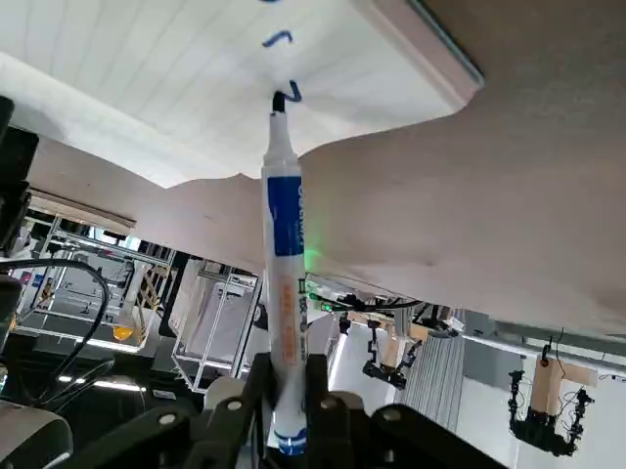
the marker at pixel 282,282–the spot at 582,180 distance	0.126m
the spot at 54,142 to the spot at 272,296 depth separation	0.184m
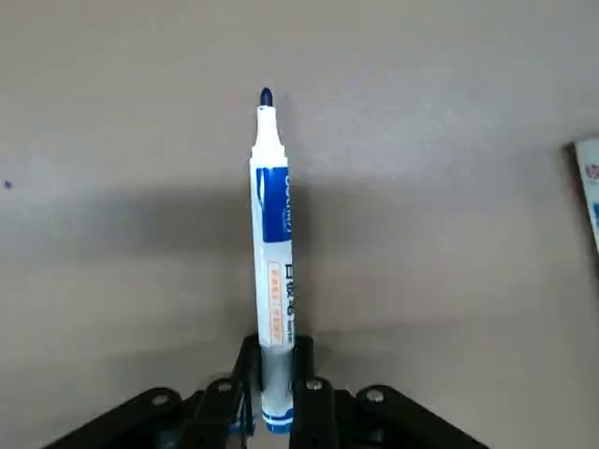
the marker at pixel 273,271–the spot at 59,220 distance	0.096m
